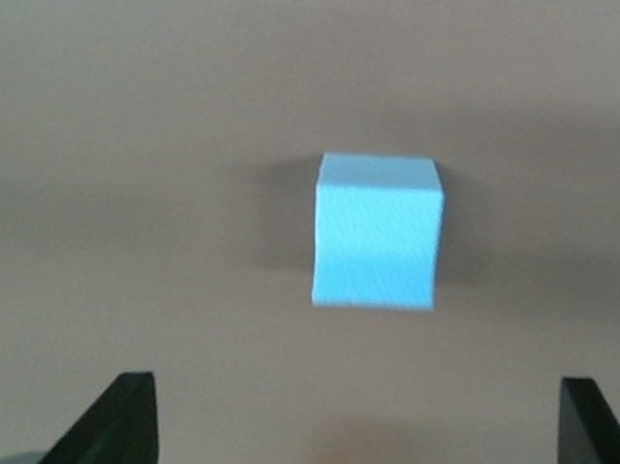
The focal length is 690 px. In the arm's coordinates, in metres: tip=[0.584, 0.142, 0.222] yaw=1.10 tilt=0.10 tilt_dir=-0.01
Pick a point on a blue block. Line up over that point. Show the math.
Blue block: at (379, 229)
Going straight down, the gripper lands at: (367, 200)
Error right in the image ≈ 0.006 m
Error up in the image ≈ -0.014 m
Image right, in the arm's axes = (cos(yaw), sin(yaw)) = (cos(1.10), sin(1.10)) = (0.454, 0.891)
Image up, in the arm's axes = (-sin(yaw), cos(yaw)) = (-0.891, 0.454)
Move = error right × image right + error up × image up = 0.006 × (0.454, 0.891) + (-0.014) × (-0.891, 0.454) = (0.015, -0.001) m
Target = tip + move = (0.584, 0.142) + (0.015, -0.001) = (0.599, 0.141) m
Length of the move = √(0.015² + (-0.001)²) = 0.015 m
Lined up already (within 0.02 m)? 0.015 < 0.02, so yes
